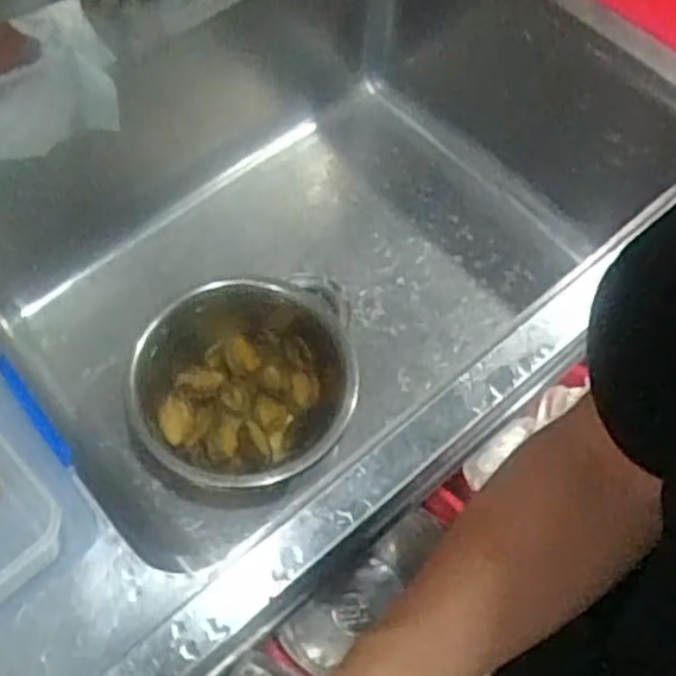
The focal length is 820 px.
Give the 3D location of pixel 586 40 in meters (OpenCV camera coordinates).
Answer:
(0.276, -0.331, 0.911)

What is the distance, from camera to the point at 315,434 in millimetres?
956

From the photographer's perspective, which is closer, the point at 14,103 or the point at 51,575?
the point at 51,575

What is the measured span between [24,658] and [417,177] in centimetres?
79.2

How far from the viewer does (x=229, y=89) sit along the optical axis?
3.717 ft

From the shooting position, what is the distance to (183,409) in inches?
36.43

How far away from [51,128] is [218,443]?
0.394 metres

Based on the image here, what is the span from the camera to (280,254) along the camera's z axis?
3.743 feet

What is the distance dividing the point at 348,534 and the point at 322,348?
0.358 meters

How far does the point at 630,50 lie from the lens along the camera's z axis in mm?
899

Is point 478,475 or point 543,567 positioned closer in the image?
point 543,567

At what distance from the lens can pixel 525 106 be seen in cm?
103.4

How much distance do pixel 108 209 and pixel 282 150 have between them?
10.33 inches

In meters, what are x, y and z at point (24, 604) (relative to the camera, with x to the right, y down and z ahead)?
(-0.239, 0.203, 0.619)

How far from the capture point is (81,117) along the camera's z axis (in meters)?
0.887

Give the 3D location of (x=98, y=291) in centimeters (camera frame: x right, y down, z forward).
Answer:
(-31.2, -6.0, 104.5)

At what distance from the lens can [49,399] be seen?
3.133 feet

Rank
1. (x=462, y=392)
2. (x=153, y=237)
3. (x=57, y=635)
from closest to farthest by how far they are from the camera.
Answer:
(x=57, y=635) → (x=462, y=392) → (x=153, y=237)

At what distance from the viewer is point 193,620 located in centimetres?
59.6

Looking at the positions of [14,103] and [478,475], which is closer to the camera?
[14,103]

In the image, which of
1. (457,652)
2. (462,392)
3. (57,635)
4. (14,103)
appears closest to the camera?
(457,652)

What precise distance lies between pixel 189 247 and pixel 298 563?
582mm

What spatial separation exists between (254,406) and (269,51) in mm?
504
